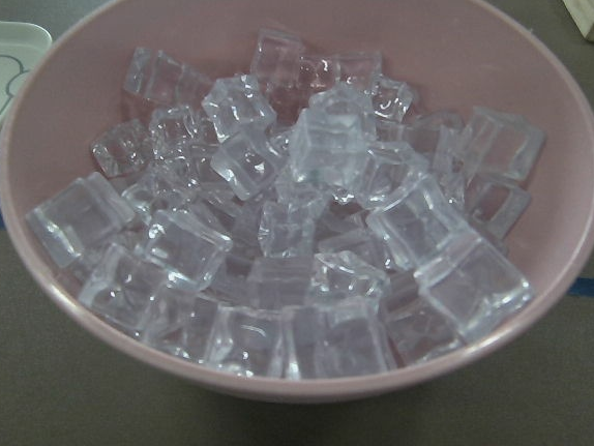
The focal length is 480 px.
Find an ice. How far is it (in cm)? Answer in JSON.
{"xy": [88, 210], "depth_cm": 15.2}
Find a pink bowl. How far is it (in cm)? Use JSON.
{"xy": [444, 41], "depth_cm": 20.9}
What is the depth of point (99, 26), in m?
0.20
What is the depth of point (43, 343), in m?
0.21
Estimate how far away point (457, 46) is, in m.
0.20
